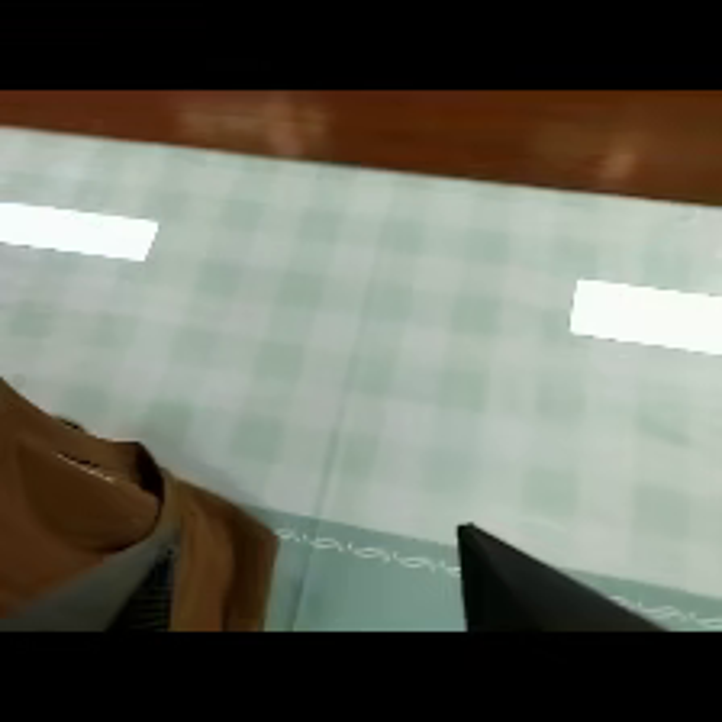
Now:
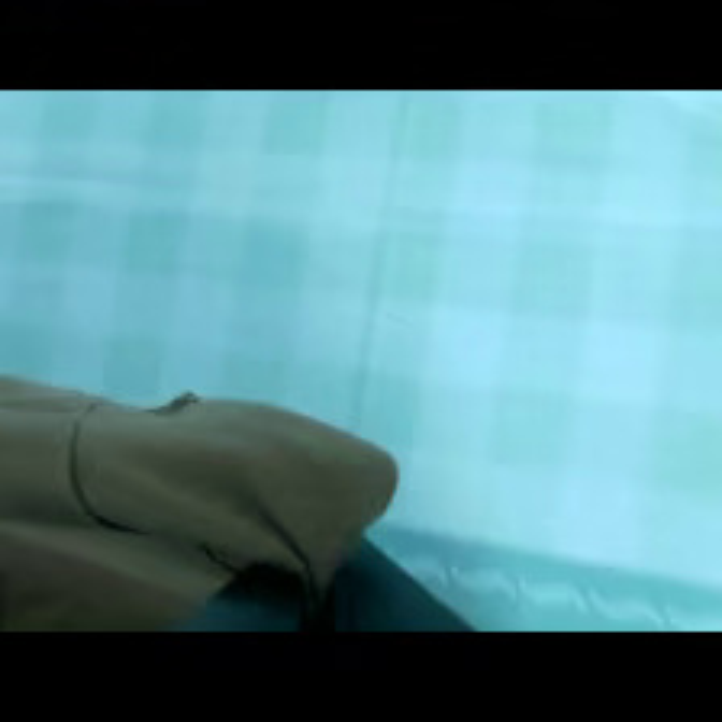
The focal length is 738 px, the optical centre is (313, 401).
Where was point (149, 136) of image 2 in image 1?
[208, 261]
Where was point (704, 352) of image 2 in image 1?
[565, 422]
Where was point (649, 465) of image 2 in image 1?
[533, 487]
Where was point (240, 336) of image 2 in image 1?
[258, 388]
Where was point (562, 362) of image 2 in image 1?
[478, 421]
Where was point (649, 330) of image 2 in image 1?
[532, 407]
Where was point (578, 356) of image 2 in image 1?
[488, 418]
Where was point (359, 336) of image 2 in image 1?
[343, 395]
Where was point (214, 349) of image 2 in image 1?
[237, 395]
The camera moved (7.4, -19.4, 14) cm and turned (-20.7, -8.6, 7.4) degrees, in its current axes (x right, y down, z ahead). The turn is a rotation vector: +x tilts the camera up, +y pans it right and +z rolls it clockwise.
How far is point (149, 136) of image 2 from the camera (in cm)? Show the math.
In image 1: (208, 261)
Lens distortion: small
With the camera's turn undone = (208, 261) rotated by (20.7, 8.6, -7.4) degrees = (275, -35)
Disparity in y = -35 − 136 = -171 px
Pixels from centre = -35 − 401 = -436 px
Depth = (focal length × move down − pixels from centre × move ahead) / disparity = (738 × (-19.4) − (-436) × 14) / (-171) = (-14317.2 − (-6104)) / (-171) = -8213.2 / (-171) = 48.0 cm
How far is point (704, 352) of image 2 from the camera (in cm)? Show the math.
In image 1: (565, 422)
Lens distortion: small
With the camera's turn undone = (565, 422) rotated by (20.7, 8.6, -7.4) degrees = (702, 91)
Disparity in y = 91 − 352 = -261 px
Pixels from centre = 91 − 401 = -310 px
Depth = (focal length × move down − pixels from centre × move ahead) / disparity = (738 × (-19.4) − (-310) × 14) / (-261) = (-14317.2 − (-4340)) / (-261) = -9977.2 / (-261) = 38.2 cm
